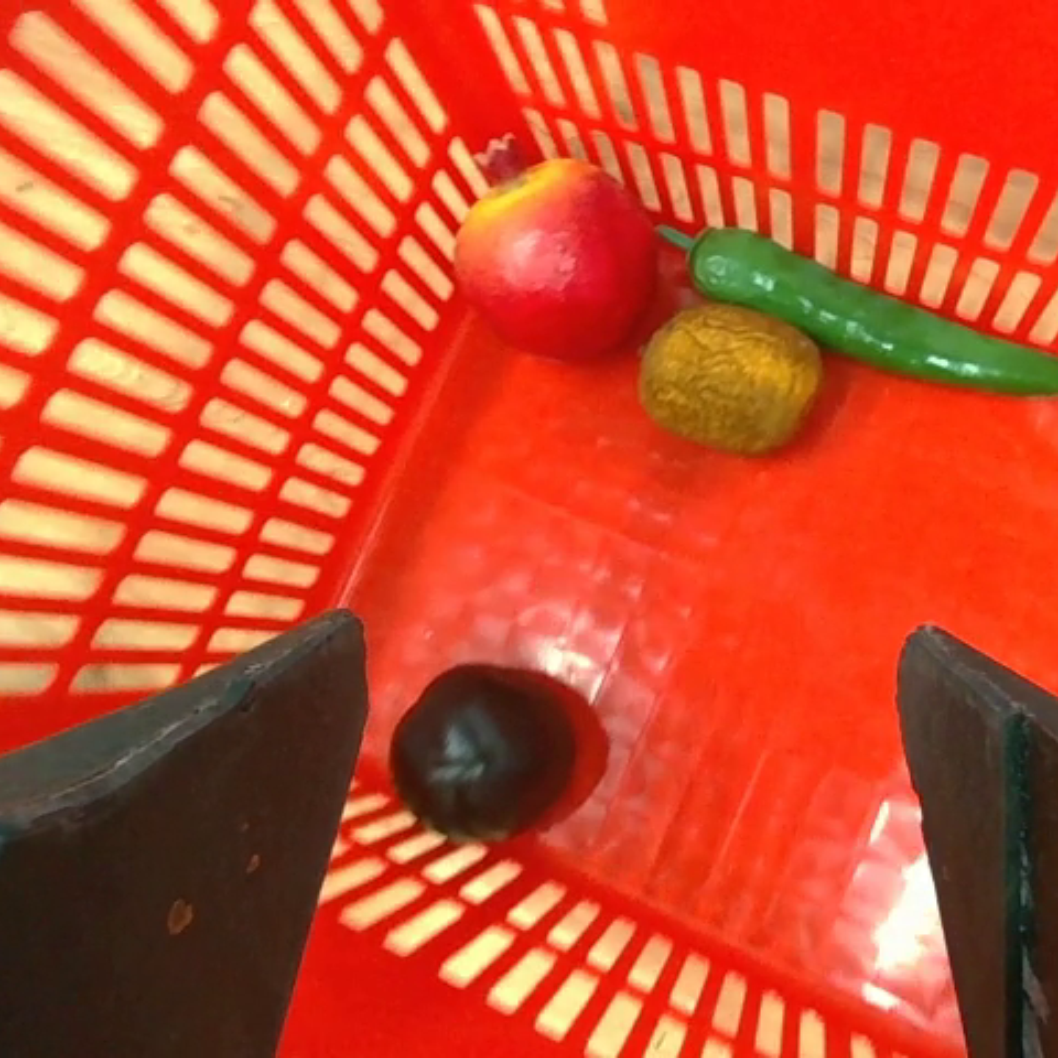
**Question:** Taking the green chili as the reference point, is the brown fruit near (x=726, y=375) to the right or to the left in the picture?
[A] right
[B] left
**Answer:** [B]

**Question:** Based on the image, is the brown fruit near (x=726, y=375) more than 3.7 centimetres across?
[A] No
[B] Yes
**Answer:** [B]

